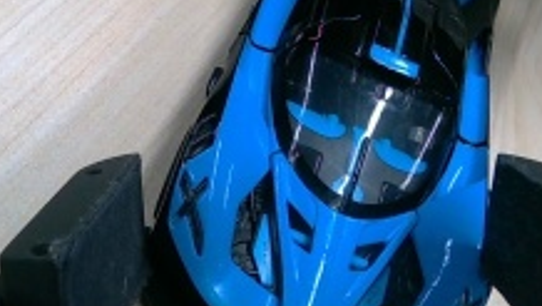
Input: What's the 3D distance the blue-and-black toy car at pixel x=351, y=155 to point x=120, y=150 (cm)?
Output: 5.3 cm.
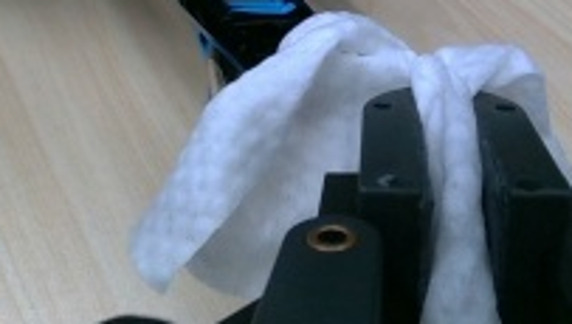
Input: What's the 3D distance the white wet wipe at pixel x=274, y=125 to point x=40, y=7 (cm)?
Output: 21.6 cm.
